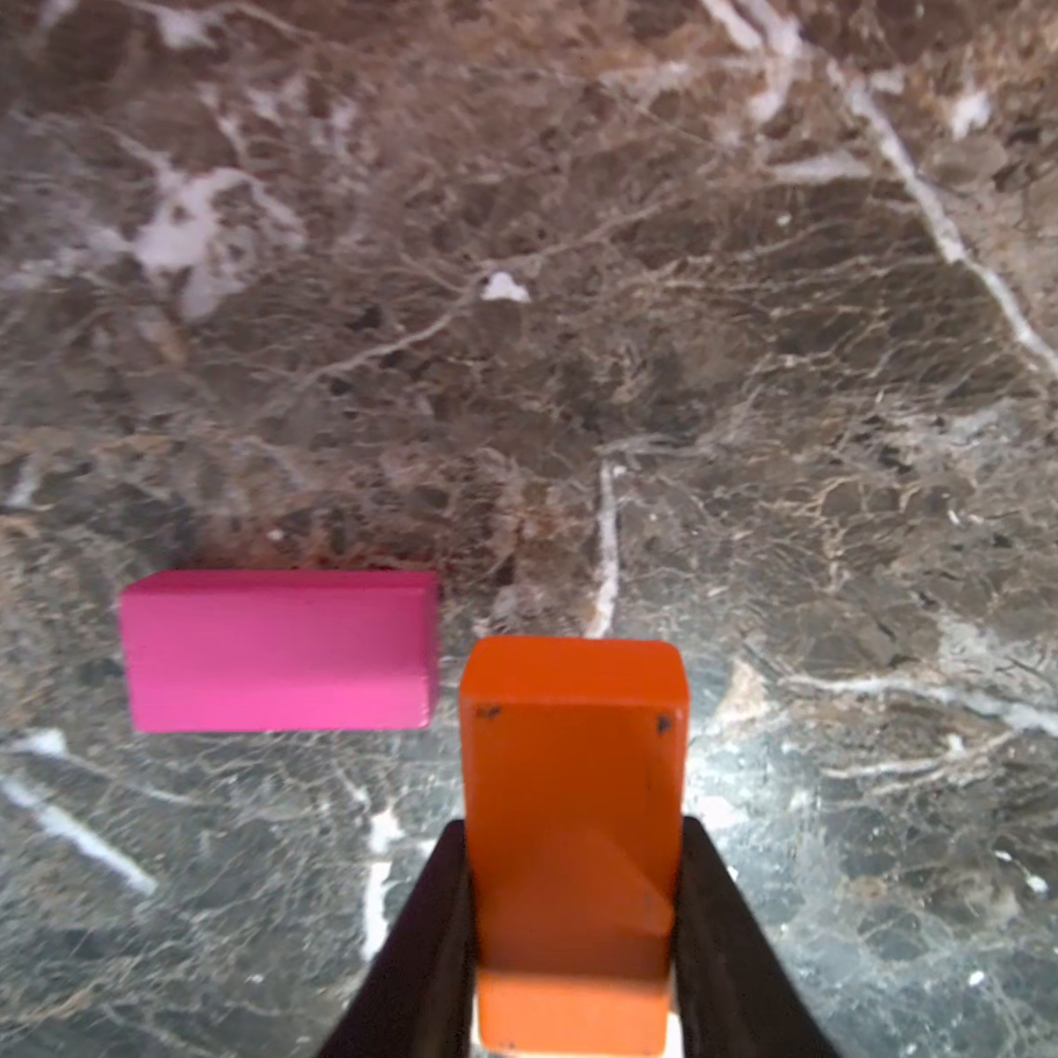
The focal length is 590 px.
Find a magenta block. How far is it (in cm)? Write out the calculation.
Pixel: (276, 651)
Edges: (124, 652), (439, 649)
Size in the image = √((439 - 124)² + (652 - 649)²) = 315 px
Actual size ≈ 6.2 cm
Distance = focal length × actual size / size in the image = 590 × 6.2 / 315 = 11.6 cm
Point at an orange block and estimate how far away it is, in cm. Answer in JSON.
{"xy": [569, 704], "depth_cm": 7.4}
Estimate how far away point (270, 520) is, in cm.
13.0
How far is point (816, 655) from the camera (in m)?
0.140
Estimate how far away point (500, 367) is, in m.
0.126
